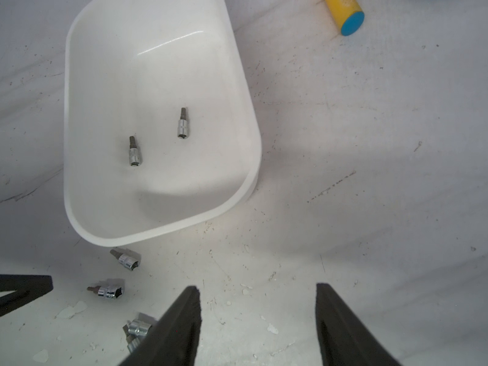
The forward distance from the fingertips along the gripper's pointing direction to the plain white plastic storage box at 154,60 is 0.24 m.
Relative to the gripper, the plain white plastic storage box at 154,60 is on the left.
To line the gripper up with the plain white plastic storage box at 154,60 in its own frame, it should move 0.13 m to the left and 0.10 m up.
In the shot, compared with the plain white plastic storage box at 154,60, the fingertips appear lower.
